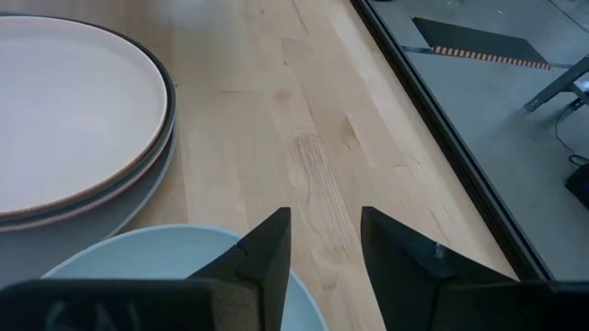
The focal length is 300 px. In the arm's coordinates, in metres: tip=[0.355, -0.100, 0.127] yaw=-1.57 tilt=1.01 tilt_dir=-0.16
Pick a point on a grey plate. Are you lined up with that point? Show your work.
Grey plate: at (35, 248)
Going straight down, the gripper lands at: (262, 297)
Error right in the image ≈ -0.145 m
Error up in the image ≈ 0.017 m
Image right, in the arm's axes = (cos(yaw), sin(yaw)) = (cos(-1.57), sin(-1.57)) = (0.001, -1.000)
Image up, in the arm's axes = (-sin(yaw), cos(yaw)) = (1.000, 0.001)
Move = error right * image right + error up * image up = -0.145 * (0.001, -1.000) + 0.017 * (1.000, 0.001) = (0.017, 0.145) m
Target = tip + move = (0.355, -0.100) + (0.017, 0.145) = (0.372, 0.045) m
Distance to move = sqrt(0.017^2 + 0.145^2) = 0.146 m
Lined up (within 0.02 m)? 0.146 >= 0.02, so no
